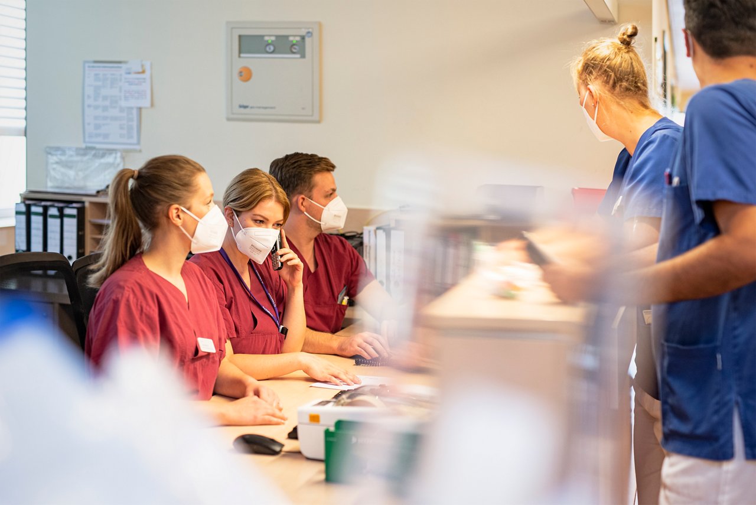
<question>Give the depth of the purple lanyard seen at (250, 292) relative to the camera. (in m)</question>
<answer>3.46</answer>
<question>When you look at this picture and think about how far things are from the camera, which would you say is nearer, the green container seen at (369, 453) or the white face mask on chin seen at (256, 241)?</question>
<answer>green container</answer>
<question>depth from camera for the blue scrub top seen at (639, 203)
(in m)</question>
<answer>2.77</answer>
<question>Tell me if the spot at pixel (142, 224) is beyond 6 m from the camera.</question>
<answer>nope</answer>
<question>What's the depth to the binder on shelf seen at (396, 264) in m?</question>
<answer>4.38</answer>
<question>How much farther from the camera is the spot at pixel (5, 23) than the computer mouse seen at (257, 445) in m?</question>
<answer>2.68</answer>
